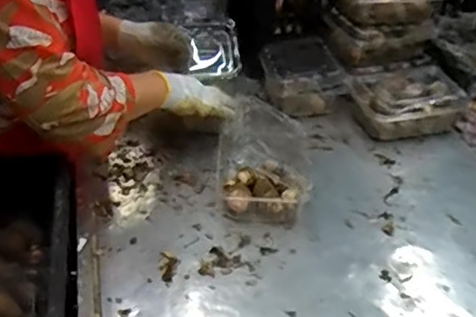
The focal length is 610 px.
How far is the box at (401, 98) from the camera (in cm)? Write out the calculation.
Opposite edges: (352, 111), (466, 95)
Physical span ≈ 19.9 cm
Apparent span = √((466 − 352)² + (111 − 95)²) = 115 px
Distance from the camera = focal length × physical span ÷ apparent span = 610 × 19.9 ÷ 115 = 105.6 cm
